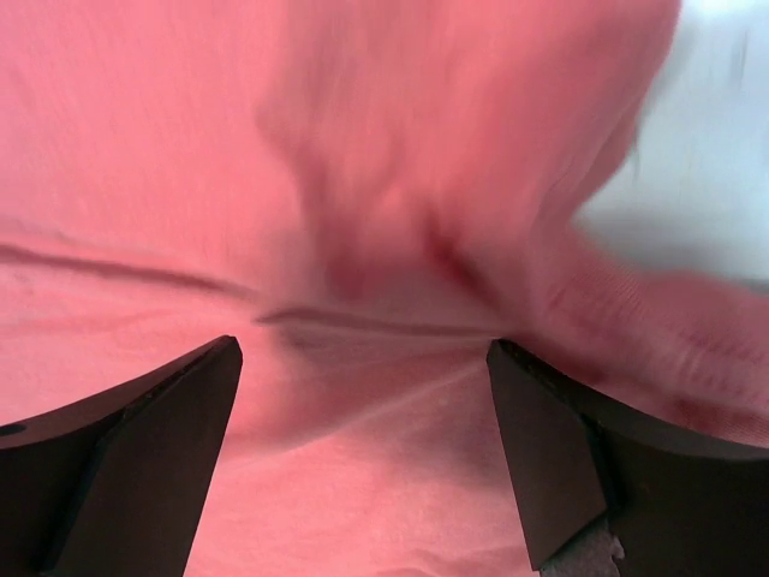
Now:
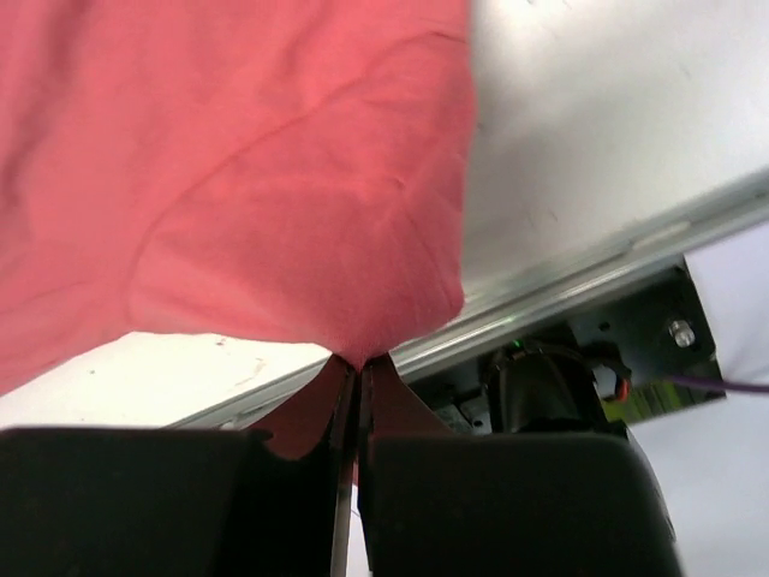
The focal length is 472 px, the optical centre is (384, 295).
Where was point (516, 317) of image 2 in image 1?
out of view
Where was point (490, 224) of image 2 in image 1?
out of view
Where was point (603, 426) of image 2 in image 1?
on the gripper
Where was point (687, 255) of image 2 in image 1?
out of view
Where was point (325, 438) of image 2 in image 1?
on the gripper
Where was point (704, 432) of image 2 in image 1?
out of view
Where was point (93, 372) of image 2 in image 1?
out of view
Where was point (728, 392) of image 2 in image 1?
out of view
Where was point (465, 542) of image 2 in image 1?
on the gripper
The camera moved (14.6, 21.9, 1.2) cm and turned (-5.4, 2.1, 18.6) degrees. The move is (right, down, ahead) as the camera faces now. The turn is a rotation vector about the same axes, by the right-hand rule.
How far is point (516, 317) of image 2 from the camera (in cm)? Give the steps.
Match in image 1: out of view, so can't triangulate
Depth ~ 27.8 cm
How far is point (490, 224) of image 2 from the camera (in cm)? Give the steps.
Match in image 1: out of view, so can't triangulate
Depth ~ 24.7 cm
